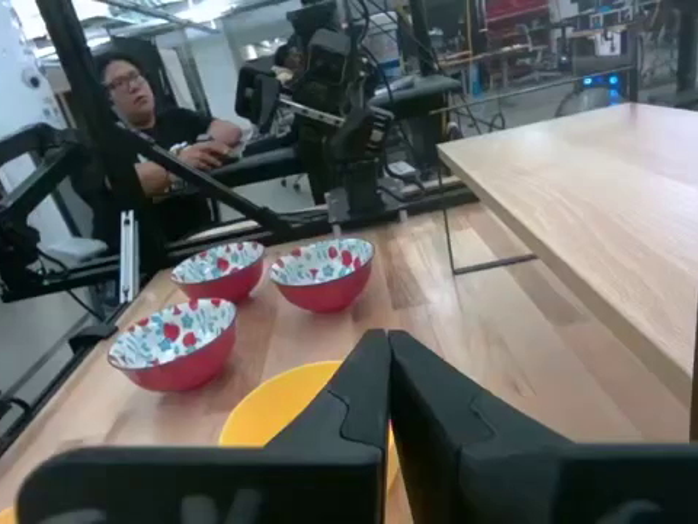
which is nearer, the spot at pixel (429, 408) or the spot at pixel (352, 342)
Reply in plain English.

Comparing the spot at pixel (429, 408) with the spot at pixel (352, 342), the nearer to the camera is the spot at pixel (429, 408).

What's the straight distance from the spot at pixel (352, 342) over to the spot at pixel (452, 444)? In cm, please. Reply in plain English.

The actual distance between the spot at pixel (352, 342) and the spot at pixel (452, 444) is close to 39.7 centimetres.

How far is the spot at pixel (452, 444) from me, looking through this camera? In cm, please. Reply in plain English.

The z-distance from the camera to the spot at pixel (452, 444) is 6.0 centimetres.

For this image, determine the depth of the spot at pixel (406, 82). In cm, please. Reply in plain English.

The spot at pixel (406, 82) has a depth from the camera of 129.0 centimetres.

The spot at pixel (37, 111) closer than 200 centimetres to the lens?

No

Distance of the spot at pixel (429, 408) relative to the spot at pixel (37, 111)? In cm, please. Reply in plain English.

The spot at pixel (37, 111) and the spot at pixel (429, 408) are 465.8 centimetres apart.

depth of the spot at pixel (354, 73)
In cm, please. Reply in plain English.

The spot at pixel (354, 73) lies at roughly 54.5 centimetres from the camera.

